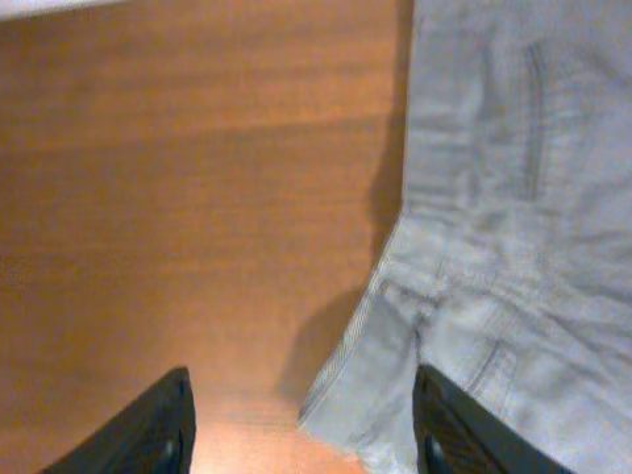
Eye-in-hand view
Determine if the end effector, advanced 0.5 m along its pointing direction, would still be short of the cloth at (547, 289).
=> nope
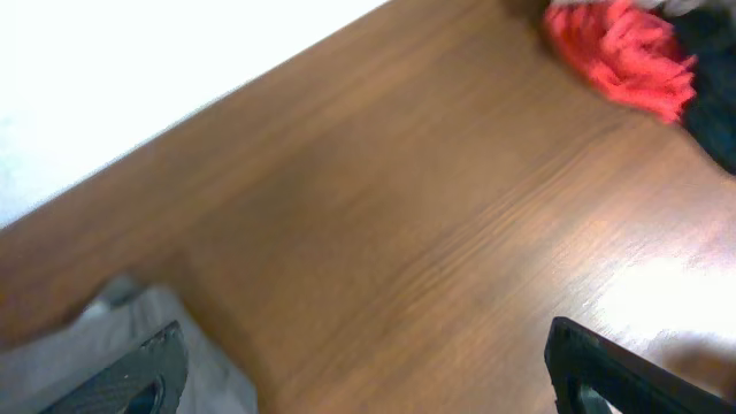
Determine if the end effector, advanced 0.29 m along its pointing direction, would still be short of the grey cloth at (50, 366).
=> nope
